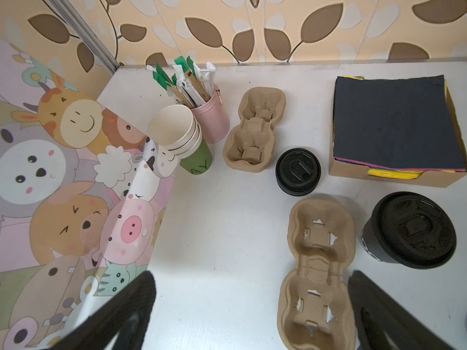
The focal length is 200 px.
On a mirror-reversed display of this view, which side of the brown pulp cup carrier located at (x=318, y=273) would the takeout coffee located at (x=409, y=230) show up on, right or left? Left
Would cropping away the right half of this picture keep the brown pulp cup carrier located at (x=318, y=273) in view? No
